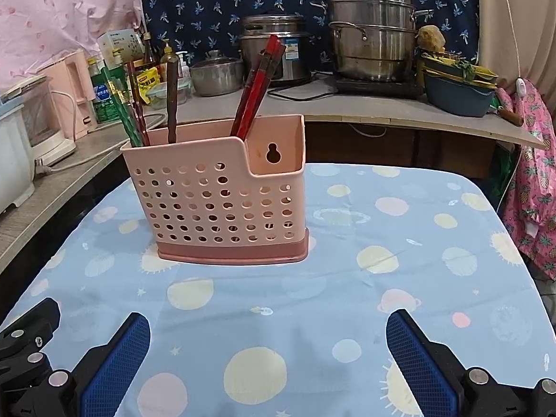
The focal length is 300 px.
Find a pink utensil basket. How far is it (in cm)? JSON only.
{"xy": [220, 198], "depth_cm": 28.2}
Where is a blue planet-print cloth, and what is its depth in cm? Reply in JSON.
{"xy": [268, 411], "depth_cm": 19.8}
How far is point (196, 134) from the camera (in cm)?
30.7
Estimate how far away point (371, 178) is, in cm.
44.8
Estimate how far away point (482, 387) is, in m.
0.057
